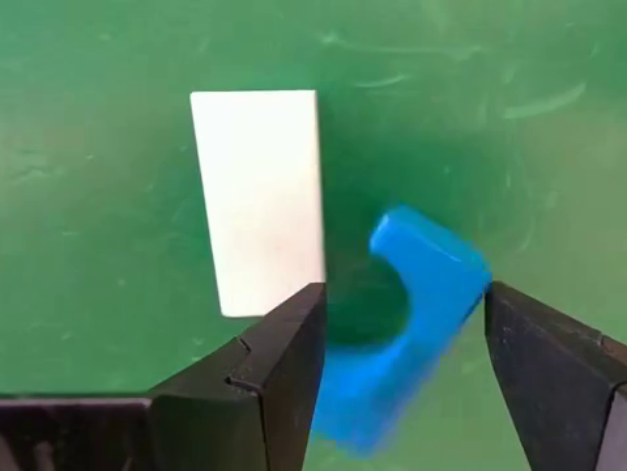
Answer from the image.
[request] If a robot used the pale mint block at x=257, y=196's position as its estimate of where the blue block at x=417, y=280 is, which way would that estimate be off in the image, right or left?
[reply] left
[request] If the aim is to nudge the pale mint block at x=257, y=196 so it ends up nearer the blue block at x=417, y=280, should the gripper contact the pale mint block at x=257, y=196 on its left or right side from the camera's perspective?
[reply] left
